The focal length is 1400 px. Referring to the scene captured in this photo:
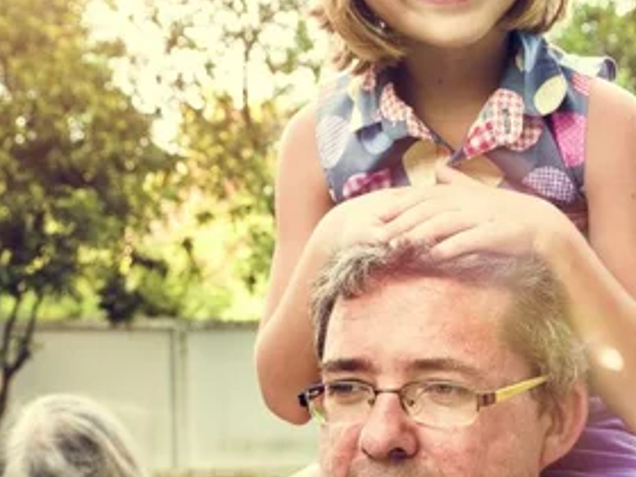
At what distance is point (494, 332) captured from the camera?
1.50m

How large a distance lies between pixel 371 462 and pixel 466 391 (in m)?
0.12

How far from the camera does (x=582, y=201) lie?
1.72 m

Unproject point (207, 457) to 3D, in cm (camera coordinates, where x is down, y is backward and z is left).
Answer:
(248, -1594, 125)

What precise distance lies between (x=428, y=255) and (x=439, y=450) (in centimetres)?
21

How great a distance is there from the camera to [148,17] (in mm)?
13181

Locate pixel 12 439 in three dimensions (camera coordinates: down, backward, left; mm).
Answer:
(495, -3469, 753)

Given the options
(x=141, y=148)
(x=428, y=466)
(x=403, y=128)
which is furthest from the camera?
(x=141, y=148)

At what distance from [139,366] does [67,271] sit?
1905mm

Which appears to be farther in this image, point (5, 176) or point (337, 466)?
point (5, 176)

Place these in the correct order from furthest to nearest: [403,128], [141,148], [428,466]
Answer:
1. [141,148]
2. [403,128]
3. [428,466]

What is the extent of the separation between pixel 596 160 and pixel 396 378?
0.41 m

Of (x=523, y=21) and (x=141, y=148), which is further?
(x=141, y=148)

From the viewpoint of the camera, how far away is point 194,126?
12891mm

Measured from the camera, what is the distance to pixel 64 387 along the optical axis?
16639 mm

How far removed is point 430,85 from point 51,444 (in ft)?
6.16

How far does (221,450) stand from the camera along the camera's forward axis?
16.0 meters

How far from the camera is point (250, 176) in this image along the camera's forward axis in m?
12.1

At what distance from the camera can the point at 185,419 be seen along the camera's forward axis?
1614cm

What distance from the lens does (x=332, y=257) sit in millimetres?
1597

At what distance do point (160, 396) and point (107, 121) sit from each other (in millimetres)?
3783

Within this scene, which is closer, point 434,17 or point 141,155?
point 434,17

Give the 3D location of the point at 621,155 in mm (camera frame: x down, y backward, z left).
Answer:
(-101, -1699, -369)
